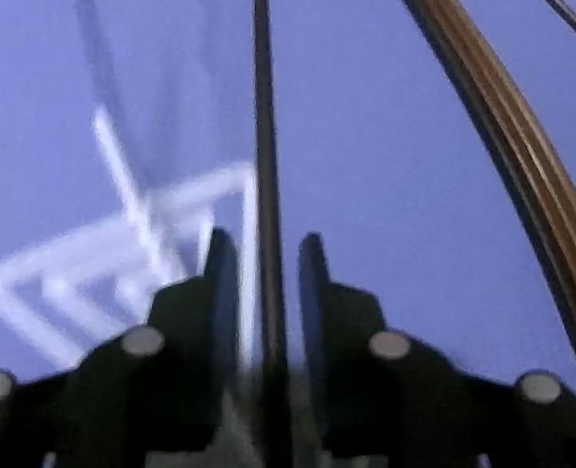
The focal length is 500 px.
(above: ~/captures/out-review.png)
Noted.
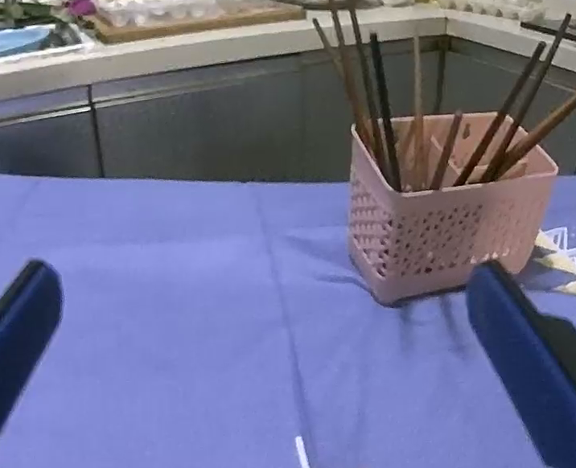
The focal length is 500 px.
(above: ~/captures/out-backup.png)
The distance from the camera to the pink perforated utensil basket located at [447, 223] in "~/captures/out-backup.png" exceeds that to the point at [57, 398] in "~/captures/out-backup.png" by 6.2 cm.
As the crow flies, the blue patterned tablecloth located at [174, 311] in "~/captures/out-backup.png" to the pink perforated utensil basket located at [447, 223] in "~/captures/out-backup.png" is 21.6 cm.
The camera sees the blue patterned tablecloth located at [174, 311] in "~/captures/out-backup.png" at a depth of 37.6 cm.
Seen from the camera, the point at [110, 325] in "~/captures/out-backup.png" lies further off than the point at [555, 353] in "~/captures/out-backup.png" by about 27.7 cm.
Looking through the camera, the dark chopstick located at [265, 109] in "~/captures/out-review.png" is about 14.7 cm away.
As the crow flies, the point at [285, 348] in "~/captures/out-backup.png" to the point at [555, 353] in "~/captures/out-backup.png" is 28.3 cm.
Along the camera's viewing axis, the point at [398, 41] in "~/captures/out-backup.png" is 93.1 cm out.
